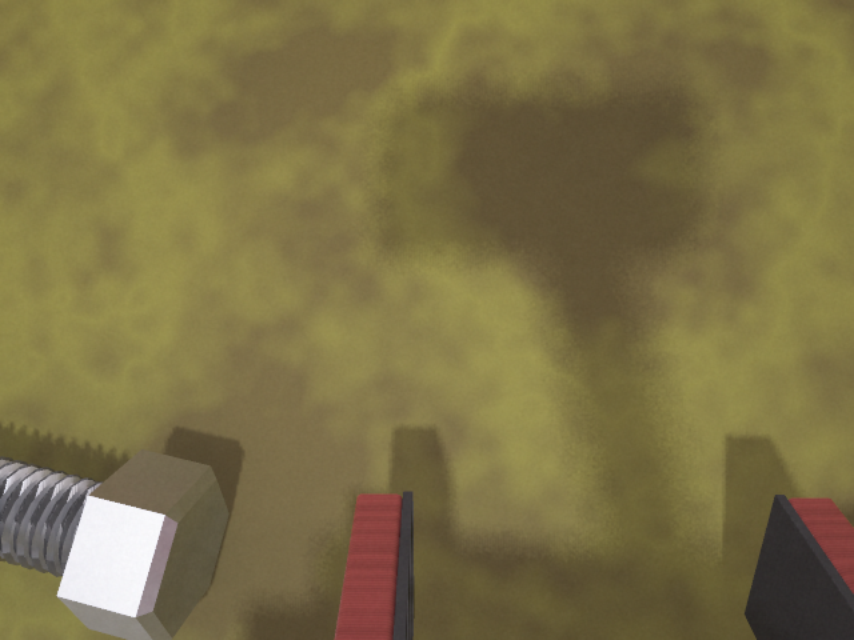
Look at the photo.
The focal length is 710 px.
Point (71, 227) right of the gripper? no
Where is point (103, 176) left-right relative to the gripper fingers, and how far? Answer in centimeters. 8.9 centimeters left
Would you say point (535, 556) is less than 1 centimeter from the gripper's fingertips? no
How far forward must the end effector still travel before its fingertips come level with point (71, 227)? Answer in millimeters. approximately 56 millimeters
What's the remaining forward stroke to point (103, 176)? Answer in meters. approximately 0.062 meters
